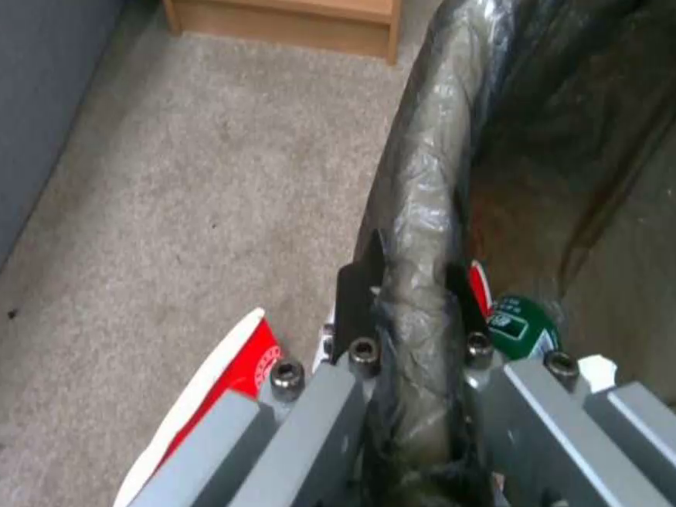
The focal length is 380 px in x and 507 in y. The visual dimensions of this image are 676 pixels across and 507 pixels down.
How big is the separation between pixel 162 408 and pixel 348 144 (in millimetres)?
364

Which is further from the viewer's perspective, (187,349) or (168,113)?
(168,113)

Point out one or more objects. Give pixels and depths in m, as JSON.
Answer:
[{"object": "red-and-white cup", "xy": [230, 375], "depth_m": 0.341}]

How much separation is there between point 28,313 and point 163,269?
148 millimetres

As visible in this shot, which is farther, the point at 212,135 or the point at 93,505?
the point at 212,135

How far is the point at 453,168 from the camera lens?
0.116m

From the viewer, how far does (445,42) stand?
12.4 centimetres

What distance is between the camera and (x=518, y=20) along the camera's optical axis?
5.21 inches

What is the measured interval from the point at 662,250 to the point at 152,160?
22.52 inches

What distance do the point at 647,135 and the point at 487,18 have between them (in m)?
0.141

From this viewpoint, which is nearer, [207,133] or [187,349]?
[187,349]

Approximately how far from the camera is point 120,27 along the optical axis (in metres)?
0.678

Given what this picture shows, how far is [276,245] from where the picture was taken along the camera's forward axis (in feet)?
1.618

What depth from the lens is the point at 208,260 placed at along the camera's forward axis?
480 millimetres

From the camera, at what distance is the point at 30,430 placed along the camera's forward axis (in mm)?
384

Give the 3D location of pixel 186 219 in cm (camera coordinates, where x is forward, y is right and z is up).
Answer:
(50.6, -19.9, 3.4)

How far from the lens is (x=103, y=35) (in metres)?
0.631

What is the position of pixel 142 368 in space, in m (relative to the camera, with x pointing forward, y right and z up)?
(0.417, -0.214, -0.094)
